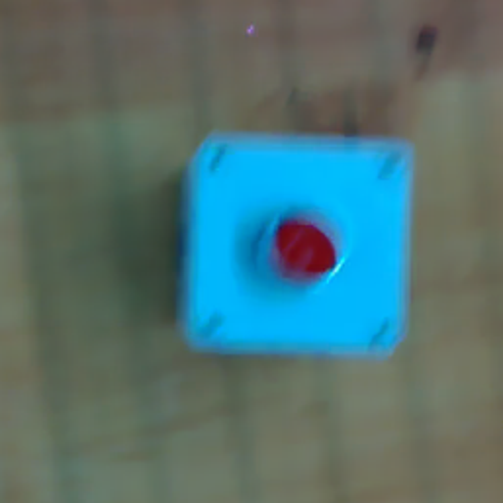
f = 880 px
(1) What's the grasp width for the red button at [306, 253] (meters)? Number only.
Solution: 0.021
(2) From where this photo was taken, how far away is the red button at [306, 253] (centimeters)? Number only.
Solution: 29.7
